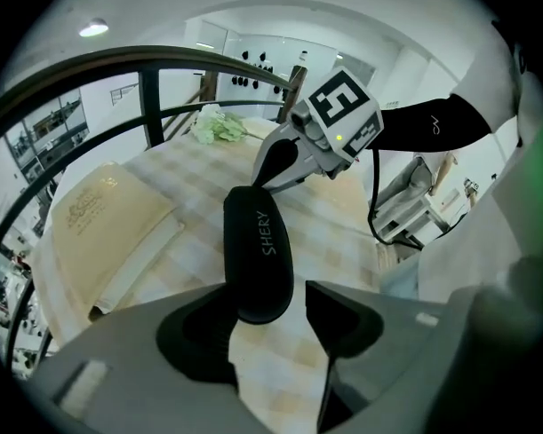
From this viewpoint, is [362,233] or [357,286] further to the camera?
[362,233]

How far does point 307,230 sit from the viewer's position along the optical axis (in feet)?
0.735

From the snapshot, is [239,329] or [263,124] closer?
[239,329]

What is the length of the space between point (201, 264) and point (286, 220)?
0.146 meters

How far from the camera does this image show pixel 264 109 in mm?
3001

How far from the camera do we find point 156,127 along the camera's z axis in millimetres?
326

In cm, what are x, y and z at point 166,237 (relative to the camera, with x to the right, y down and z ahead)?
(-13.0, 2.6, 13.9)

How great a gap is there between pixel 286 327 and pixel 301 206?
0.201 meters

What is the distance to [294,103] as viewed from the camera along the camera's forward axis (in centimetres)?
131.5

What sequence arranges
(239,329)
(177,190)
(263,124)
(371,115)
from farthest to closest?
1. (263,124)
2. (177,190)
3. (239,329)
4. (371,115)

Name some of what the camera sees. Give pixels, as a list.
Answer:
- case (258, 254)

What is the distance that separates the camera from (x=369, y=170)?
5.402 ft

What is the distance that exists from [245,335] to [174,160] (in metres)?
0.348

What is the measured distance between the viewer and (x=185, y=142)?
306 mm

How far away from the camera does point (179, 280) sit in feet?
0.416

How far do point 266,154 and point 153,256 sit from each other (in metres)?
0.204

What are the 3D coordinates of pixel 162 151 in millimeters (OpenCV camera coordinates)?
(-275, -166, 260)

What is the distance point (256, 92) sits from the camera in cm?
272.3
